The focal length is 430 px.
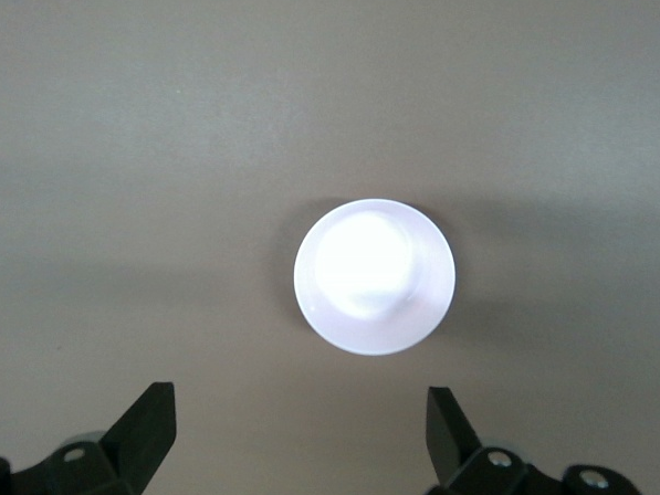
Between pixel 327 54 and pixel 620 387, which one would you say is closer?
pixel 327 54

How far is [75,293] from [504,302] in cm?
37.9

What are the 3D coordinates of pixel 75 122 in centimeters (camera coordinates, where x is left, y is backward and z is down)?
(21.2, -35.4, -10.5)

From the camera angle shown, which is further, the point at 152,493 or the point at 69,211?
the point at 152,493

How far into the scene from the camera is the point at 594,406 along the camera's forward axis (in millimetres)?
378

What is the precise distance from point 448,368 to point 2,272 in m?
0.409

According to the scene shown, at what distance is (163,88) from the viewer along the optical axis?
1.133ft

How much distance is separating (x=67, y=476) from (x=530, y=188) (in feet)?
1.146

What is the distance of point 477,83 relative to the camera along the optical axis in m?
0.334

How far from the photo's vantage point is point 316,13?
1.081 feet

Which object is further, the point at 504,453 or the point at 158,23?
the point at 158,23

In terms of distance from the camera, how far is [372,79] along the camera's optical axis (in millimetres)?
337

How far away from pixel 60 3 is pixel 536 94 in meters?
0.383

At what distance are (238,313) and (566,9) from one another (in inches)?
14.04

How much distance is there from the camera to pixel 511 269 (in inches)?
14.18

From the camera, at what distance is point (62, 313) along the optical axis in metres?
0.387

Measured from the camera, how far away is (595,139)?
33.7 centimetres

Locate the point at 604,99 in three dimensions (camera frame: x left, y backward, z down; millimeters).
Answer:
(-213, -332, -115)

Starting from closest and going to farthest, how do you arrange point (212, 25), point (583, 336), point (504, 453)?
point (504, 453)
point (212, 25)
point (583, 336)

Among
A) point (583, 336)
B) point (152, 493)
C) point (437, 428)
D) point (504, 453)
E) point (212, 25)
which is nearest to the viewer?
point (504, 453)

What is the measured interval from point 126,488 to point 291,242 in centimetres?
28.2

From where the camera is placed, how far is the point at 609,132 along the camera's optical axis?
1.102 ft

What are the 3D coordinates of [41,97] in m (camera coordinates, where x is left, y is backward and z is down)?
(0.239, -0.351, -0.124)
